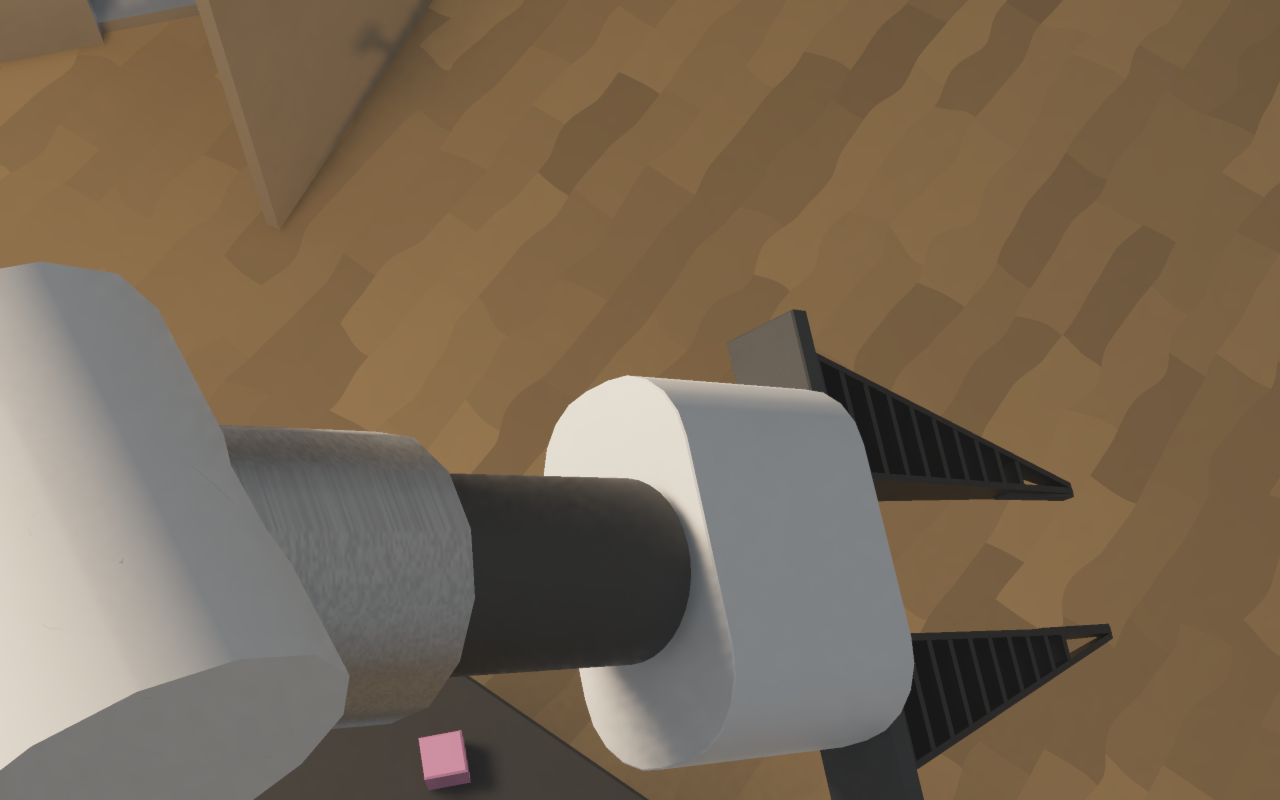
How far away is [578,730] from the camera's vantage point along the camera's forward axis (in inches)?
63.67

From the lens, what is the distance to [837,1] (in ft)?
6.432

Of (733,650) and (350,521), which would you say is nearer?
(350,521)

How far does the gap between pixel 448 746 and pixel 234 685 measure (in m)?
0.565

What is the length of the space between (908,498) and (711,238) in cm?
133.5

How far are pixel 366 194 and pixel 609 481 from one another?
148.1cm

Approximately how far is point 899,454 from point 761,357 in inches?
1.77

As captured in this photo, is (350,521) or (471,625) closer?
(350,521)

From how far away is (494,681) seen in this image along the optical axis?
1.636 metres

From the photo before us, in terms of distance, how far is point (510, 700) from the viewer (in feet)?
5.343

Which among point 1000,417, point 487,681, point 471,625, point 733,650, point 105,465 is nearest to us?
point 105,465

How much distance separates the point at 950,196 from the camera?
6.090 feet

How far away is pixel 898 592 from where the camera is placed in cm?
44.7

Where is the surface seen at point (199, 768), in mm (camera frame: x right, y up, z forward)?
(-73, -61, 318)

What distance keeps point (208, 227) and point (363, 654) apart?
1553 millimetres

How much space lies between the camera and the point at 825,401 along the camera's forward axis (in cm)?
46.0

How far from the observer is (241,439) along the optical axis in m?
0.340

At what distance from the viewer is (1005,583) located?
1678 mm

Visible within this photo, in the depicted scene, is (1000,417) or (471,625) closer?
(471,625)

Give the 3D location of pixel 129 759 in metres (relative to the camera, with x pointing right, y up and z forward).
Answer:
(-0.080, -0.056, 0.300)

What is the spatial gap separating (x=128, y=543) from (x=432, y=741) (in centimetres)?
57.2

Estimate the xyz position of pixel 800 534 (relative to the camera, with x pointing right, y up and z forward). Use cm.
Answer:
(3.6, -3.0, 43.0)

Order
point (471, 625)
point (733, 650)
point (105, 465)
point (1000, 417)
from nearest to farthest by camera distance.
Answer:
point (105, 465)
point (471, 625)
point (733, 650)
point (1000, 417)
